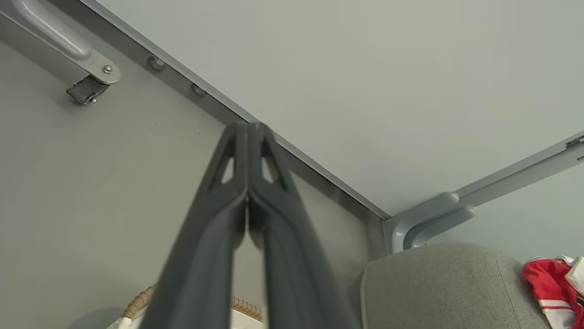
[request] Is the surface at (355, 46) or the surface at (41, 33) the nearer one?
[reply] Pretty sure it's the surface at (41, 33).
[request] How big is the depth gap between the surface at (436, 157) and the surface at (162, 178)?
[reply] The surface at (436, 157) sits 19.7 centimetres further back.
[request] Say which is more distant from the camera: the surface at (84, 198) or the surface at (568, 20).
[reply] I'd go with the surface at (568, 20).
[request] distance the surface at (41, 33) and the surface at (436, 157)
[reply] approx 76.3 centimetres
[request] How far is the surface at (547, 281) from where the picture was taken?
[reply] Looks like 59.4 centimetres.
[request] What is the Euclidean distance between the surface at (547, 281) and the surface at (568, 20)?
[reply] About 38.9 centimetres apart.
